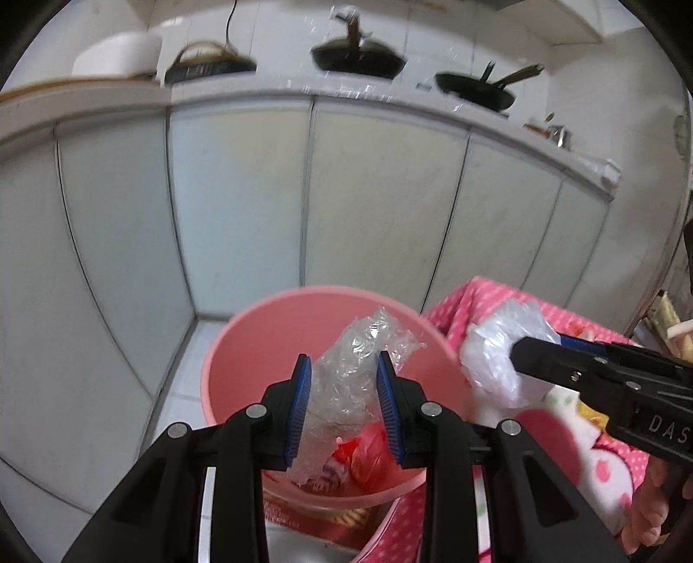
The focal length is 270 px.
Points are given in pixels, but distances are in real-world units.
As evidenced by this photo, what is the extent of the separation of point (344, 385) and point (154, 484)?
0.324 ft

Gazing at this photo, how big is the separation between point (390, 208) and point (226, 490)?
691mm

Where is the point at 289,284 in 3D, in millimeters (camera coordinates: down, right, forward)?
(-30, -165, 787)

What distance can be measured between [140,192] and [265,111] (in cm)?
34.7

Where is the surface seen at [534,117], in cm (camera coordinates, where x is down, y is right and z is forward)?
(-88.1, 94.6, 84.8)

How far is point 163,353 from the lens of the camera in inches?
24.09

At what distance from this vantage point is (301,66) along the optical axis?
0.81 meters

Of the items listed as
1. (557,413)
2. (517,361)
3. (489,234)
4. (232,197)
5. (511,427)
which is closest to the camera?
(511,427)

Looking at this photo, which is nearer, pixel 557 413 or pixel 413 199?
pixel 557 413

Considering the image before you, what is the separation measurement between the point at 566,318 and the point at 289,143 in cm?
66.1

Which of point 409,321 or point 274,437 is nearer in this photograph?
point 274,437

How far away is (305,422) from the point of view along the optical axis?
12.8cm

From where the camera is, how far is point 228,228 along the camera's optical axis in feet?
2.19

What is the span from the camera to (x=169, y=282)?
0.65m

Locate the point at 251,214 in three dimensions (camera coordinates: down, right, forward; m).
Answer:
(-0.211, -0.244, 0.649)

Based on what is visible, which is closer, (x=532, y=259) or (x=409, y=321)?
(x=409, y=321)

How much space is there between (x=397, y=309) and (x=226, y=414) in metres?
0.20

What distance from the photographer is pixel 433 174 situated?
610mm

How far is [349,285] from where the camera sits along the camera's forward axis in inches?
31.62

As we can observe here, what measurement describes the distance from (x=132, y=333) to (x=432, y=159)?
0.84 meters

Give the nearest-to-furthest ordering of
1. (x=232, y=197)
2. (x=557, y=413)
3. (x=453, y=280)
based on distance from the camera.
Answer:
(x=557, y=413) → (x=232, y=197) → (x=453, y=280)

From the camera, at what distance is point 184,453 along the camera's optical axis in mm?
57

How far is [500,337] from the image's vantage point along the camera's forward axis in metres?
0.12
